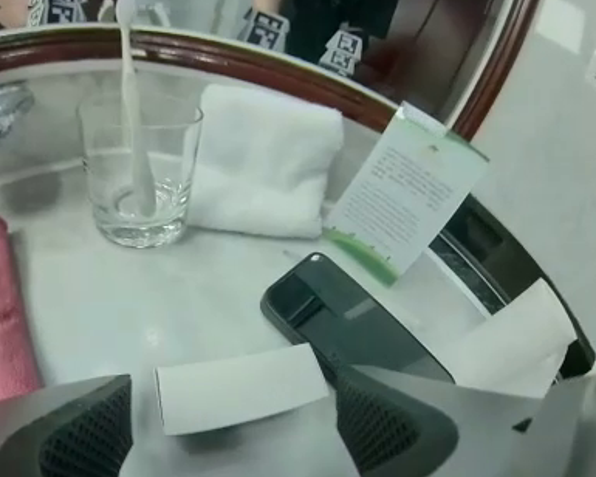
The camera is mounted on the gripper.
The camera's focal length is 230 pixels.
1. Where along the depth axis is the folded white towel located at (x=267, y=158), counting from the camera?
7.6 inches
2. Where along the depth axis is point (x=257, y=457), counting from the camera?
3.3 inches
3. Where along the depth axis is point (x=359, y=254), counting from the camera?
9.3 inches
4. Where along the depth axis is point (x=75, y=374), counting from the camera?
2.7 inches
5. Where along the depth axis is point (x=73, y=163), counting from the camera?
6.3 inches
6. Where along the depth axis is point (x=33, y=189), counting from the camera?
4.8 inches
